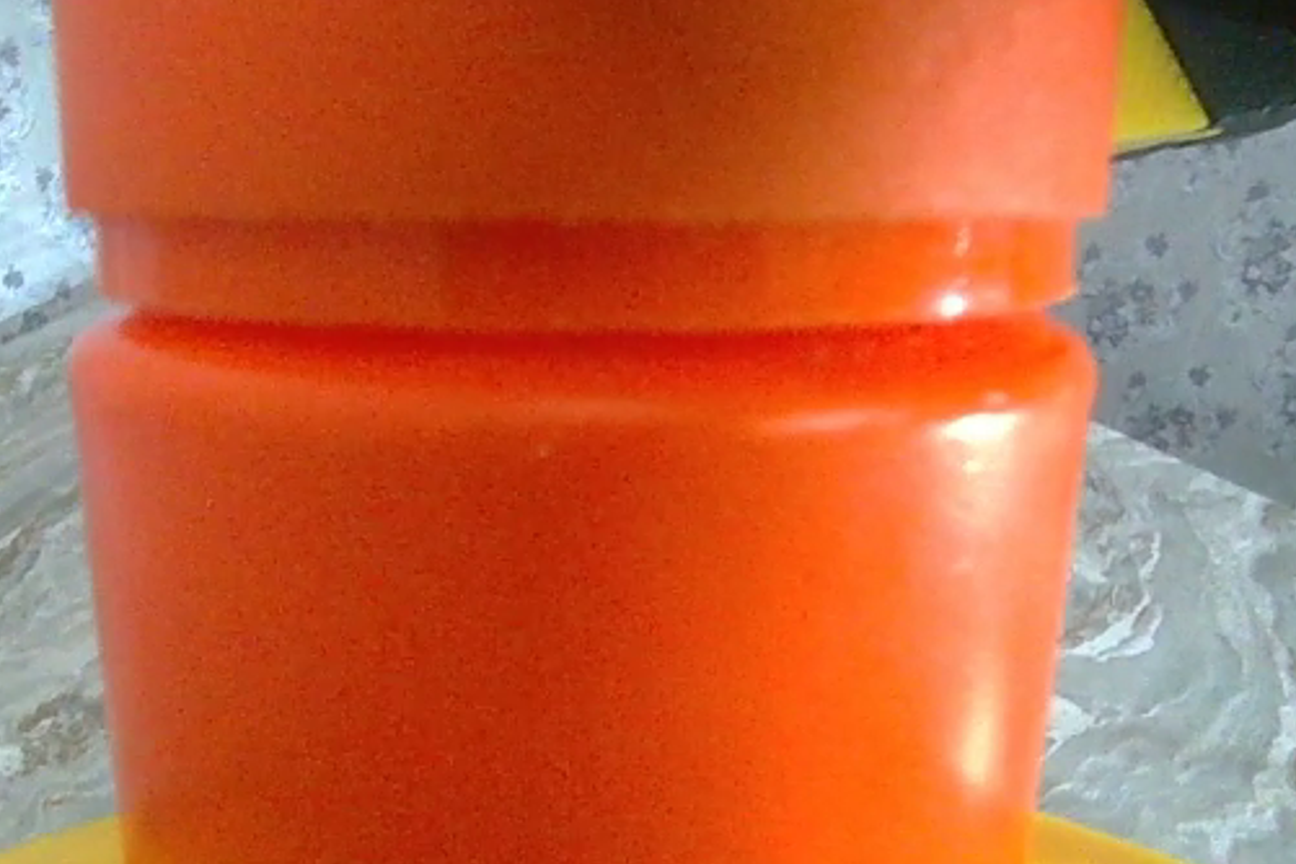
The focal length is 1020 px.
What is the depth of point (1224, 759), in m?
0.415
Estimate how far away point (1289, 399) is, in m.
0.588
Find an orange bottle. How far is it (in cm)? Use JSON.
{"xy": [585, 399], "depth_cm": 4.2}
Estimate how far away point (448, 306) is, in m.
0.045
